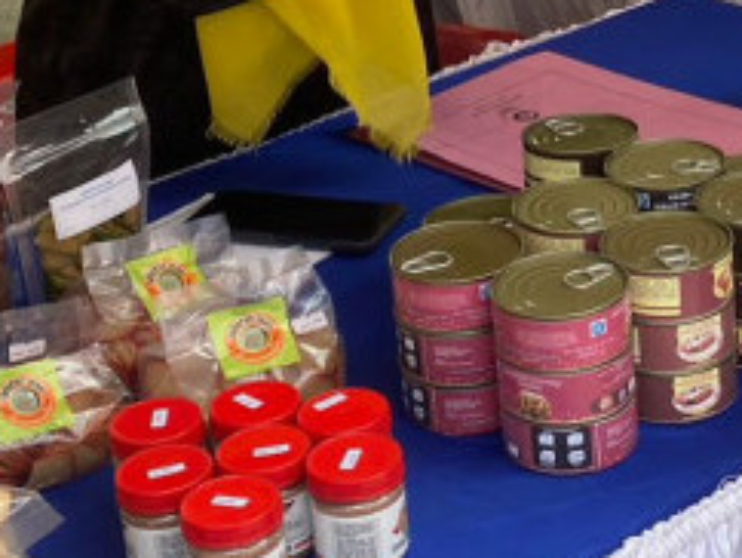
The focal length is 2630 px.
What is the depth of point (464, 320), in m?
1.655
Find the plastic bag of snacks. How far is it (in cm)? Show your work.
Pixel: (75, 188)
Edges: (19, 301), (124, 81)
Size in pixels = √((124 − 19)² + (301 − 81)²) = 244 px
Real size ≈ 16.8 cm
Depth = focal length × real size / size in pixels = 2630 × 16.8 / 244 = 181.1 cm
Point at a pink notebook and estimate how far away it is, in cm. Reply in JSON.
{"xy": [571, 90], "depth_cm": 220.0}
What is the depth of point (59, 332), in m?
1.698
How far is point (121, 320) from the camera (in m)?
1.696
